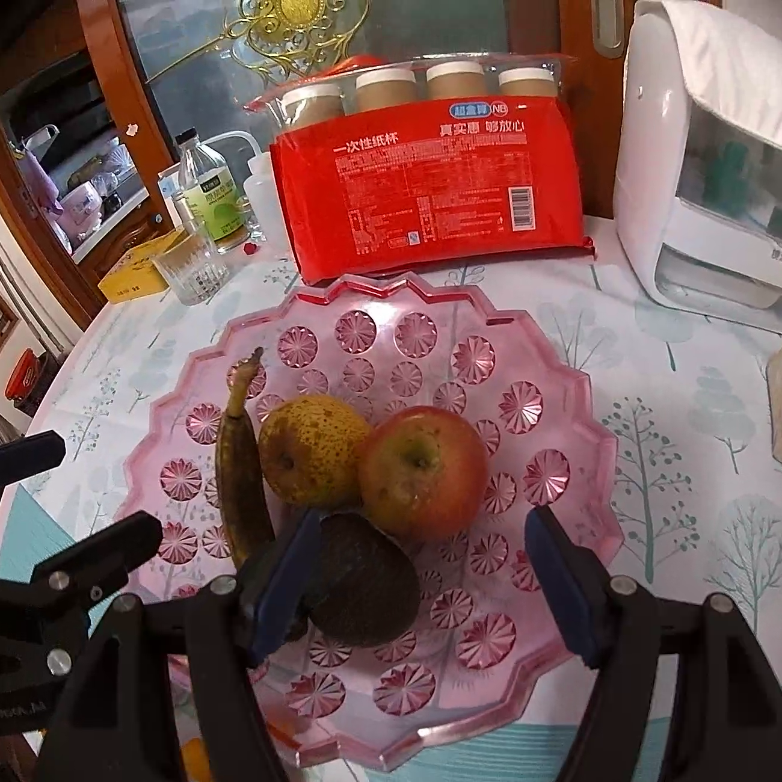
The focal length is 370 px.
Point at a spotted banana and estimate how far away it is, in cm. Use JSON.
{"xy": [239, 470], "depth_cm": 18.5}
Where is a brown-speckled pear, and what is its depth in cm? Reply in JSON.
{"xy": [309, 449], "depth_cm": 18.0}
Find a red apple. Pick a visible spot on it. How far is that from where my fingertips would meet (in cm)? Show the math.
Where the fingertips would meet: pixel (424, 514), depth ≈ 12.9 cm
Red apple: pixel (423, 473), depth ≈ 15.8 cm
Forward = object depth - fingertip depth = 15.8 - 12.9 = 2.9 cm
Right of the fingertips ≈ 0.0 cm
Down from the fingertips ≈ -1.1 cm
Distance = √(forward² + right² + down²) = √(2.9² + 0.0² + (-1.1)²) = 3.1 cm
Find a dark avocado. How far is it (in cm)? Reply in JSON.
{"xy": [363, 587], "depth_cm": 13.9}
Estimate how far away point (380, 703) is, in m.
0.122
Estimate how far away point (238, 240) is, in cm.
43.9
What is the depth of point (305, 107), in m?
0.227
